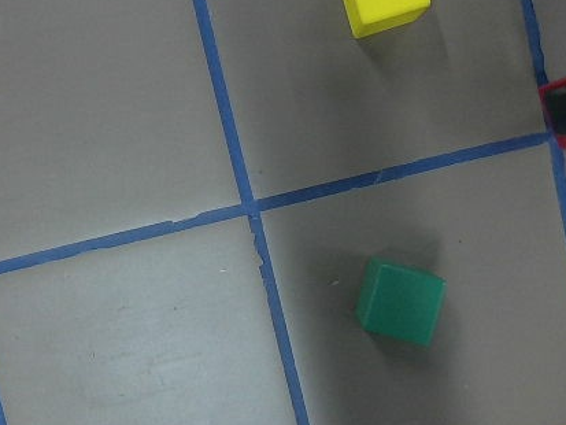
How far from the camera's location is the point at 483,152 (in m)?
0.504

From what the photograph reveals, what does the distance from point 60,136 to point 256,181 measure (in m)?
0.159

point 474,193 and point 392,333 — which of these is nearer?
point 392,333

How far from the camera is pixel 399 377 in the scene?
515mm

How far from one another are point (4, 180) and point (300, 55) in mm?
254

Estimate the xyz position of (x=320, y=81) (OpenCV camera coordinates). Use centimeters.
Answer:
(2.9, -10.2, 49.7)

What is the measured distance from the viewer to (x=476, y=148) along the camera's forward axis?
50.4 centimetres

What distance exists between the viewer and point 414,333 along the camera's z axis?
46.7 centimetres

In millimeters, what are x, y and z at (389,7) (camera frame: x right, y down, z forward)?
(74, -143, 447)

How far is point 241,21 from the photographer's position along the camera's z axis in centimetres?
49.2

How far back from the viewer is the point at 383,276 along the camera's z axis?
462 millimetres

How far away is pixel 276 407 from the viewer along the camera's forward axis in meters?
0.514

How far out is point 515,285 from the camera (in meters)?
0.512

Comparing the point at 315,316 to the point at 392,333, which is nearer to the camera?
the point at 392,333

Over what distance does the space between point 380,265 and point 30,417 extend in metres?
0.309

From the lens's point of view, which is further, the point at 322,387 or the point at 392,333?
the point at 322,387

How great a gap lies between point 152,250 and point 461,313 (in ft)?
0.825

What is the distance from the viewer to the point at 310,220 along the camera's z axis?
504mm

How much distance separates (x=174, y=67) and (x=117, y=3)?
0.066m

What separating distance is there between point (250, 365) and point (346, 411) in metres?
0.087

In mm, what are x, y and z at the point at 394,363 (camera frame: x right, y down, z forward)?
(89, 122, 514)
